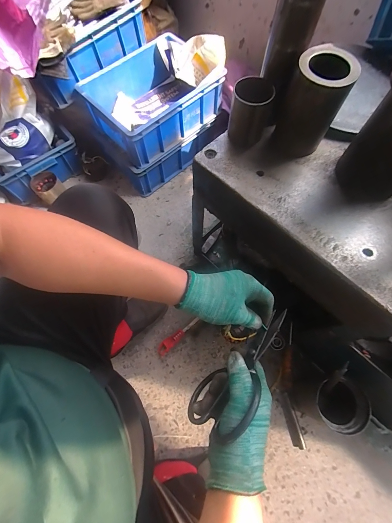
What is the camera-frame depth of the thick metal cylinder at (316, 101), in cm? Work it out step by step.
Opposite edges: (341, 48), (278, 152)
True span across the line of sight ≈ 21.0 cm
Span in pixels = √((341 − 278)² + (152 − 48)²) = 122 px
Focal length ≈ 250 px
Distance = focal length × true span / span in pixels = 250 × 21.0 / 122 = 43.0 cm
